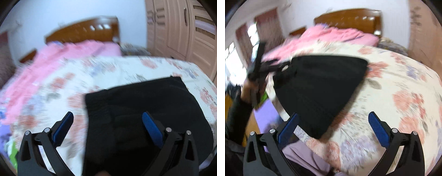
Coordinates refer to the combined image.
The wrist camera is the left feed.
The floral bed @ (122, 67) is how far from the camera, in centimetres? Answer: It's roughly 36.6 centimetres from the lens.
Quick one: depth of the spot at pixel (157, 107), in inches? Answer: Around 5.5 inches.
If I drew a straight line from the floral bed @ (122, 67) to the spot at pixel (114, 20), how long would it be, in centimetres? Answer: I'd say 148.1 centimetres.
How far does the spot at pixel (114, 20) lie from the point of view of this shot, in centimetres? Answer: 120.7 centimetres from the camera.
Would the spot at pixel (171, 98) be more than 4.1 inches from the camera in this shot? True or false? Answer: True
